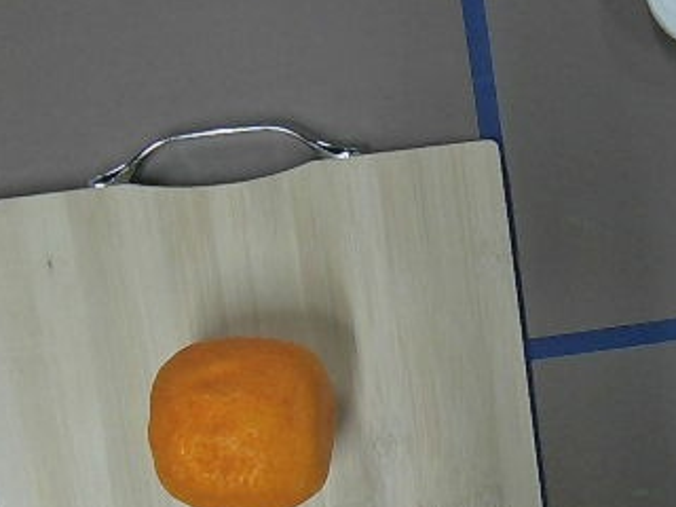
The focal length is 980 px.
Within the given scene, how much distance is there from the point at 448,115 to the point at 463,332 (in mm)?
97

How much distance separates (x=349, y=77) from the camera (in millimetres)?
445

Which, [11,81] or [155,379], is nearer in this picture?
[155,379]

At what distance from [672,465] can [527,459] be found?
70mm

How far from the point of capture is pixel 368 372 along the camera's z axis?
1.423ft

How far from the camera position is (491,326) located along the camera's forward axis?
0.429 meters

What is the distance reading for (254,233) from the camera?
43.9 cm

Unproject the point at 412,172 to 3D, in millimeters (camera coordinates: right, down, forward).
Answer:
(33, -35, 432)

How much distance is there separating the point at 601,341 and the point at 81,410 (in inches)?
9.21

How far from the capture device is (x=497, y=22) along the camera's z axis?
17.24 inches

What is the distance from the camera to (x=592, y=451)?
43.6 cm

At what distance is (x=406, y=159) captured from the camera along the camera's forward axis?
1.419 feet

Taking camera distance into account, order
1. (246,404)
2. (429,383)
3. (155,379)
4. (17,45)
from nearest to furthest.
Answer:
(246,404) → (155,379) → (429,383) → (17,45)

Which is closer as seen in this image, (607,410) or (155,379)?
(155,379)

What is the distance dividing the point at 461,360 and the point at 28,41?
234 mm

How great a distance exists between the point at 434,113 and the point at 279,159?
0.071 metres

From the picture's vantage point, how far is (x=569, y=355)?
1.432 feet

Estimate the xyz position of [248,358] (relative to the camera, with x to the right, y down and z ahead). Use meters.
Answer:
(-0.035, 0.041, 0.385)

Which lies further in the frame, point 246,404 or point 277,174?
point 277,174

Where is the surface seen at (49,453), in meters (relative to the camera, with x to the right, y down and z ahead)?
(-0.127, 0.089, 0.447)

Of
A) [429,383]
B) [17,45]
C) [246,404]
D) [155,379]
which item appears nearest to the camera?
[246,404]

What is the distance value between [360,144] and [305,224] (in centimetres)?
4.4

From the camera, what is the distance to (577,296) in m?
0.436
